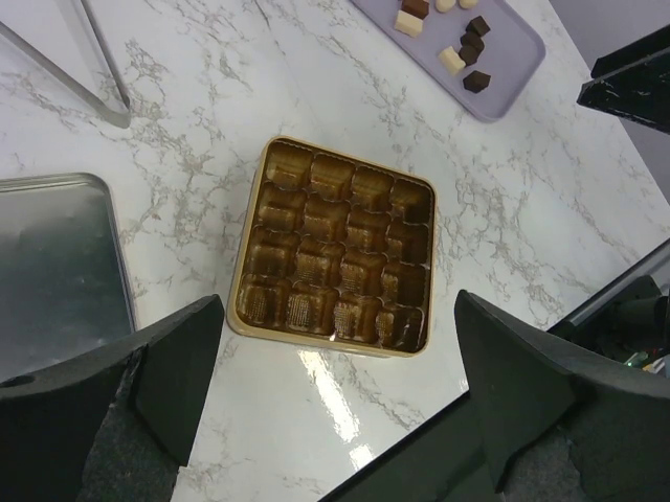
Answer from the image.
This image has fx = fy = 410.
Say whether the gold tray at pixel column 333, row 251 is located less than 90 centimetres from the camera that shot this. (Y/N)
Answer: Y.
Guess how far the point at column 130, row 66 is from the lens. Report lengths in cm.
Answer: 40.6
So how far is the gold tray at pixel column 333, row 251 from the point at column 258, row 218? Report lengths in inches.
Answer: 3.2
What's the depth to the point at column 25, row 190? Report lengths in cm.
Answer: 34.5
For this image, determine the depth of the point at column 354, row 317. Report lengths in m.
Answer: 0.393
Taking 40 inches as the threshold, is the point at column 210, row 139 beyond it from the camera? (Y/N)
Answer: N.
